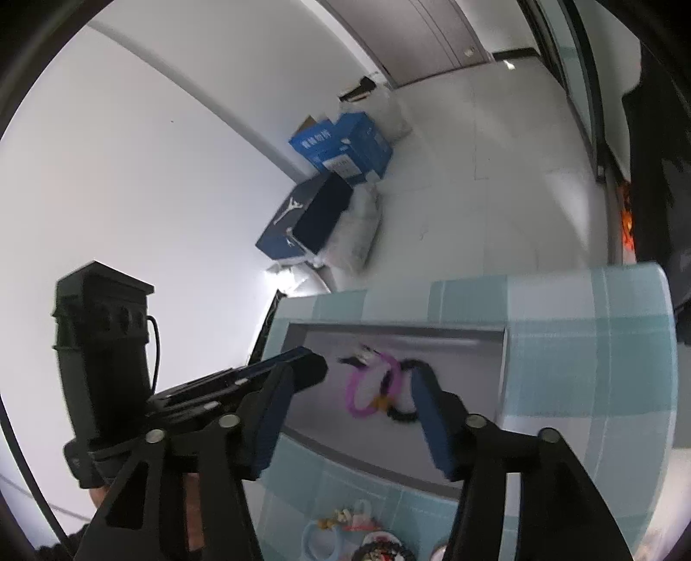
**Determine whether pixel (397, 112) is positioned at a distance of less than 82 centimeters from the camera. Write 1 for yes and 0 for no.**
0

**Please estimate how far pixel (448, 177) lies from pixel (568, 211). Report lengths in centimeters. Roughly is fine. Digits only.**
47

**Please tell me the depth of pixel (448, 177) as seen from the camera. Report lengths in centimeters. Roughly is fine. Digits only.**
88

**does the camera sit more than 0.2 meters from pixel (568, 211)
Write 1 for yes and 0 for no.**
1

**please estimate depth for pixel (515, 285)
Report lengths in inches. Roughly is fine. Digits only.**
7

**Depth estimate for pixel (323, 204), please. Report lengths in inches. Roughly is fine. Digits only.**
35

